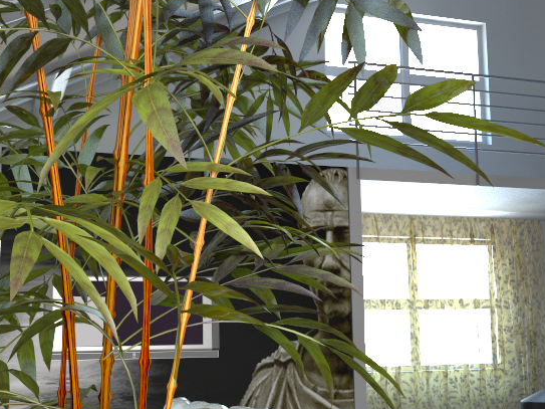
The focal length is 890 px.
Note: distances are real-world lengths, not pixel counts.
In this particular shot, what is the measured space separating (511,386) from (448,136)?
6.93 metres

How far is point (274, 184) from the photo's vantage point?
1299 mm

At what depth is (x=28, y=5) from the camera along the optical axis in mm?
1258

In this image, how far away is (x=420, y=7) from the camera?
10232 millimetres

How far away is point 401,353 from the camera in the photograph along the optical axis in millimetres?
14240

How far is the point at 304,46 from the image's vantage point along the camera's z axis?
150 centimetres

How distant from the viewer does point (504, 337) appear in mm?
15467

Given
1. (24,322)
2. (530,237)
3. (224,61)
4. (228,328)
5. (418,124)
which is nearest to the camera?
(224,61)

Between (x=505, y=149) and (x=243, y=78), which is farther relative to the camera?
(x=505, y=149)

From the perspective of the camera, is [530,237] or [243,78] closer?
[243,78]

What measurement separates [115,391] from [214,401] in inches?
30.7

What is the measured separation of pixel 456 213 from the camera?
964 cm

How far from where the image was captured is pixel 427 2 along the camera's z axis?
33.7ft

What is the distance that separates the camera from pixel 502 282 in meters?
15.7

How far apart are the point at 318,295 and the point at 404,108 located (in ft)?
21.1

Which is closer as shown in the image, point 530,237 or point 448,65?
point 448,65

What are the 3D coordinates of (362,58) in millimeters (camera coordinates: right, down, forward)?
(151, -241, 1491)

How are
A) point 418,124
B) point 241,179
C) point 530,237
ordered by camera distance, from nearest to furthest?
point 241,179, point 418,124, point 530,237

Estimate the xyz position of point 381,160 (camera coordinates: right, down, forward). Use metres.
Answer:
(1.20, -0.48, 9.74)

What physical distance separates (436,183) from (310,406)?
90.6 inches

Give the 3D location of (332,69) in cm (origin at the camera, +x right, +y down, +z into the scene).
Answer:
(67, -147, 987)

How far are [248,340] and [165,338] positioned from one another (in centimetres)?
69

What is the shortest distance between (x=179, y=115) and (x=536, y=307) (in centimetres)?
1554
